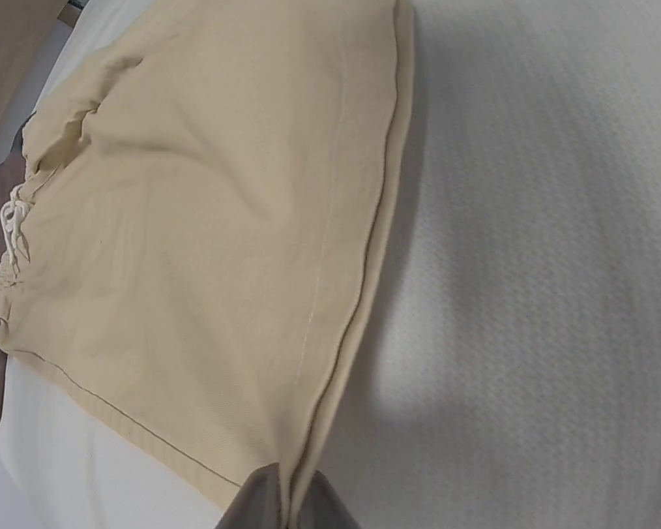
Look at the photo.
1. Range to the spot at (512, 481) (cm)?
around 6.8 centimeters
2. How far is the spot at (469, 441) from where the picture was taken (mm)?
around 76 millimeters
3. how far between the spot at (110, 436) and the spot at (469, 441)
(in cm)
around 18.4 centimeters
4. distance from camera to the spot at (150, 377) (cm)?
around 13.0 centimeters
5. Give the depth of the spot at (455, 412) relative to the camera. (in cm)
around 8.0 centimeters
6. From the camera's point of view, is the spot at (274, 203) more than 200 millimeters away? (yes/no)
no
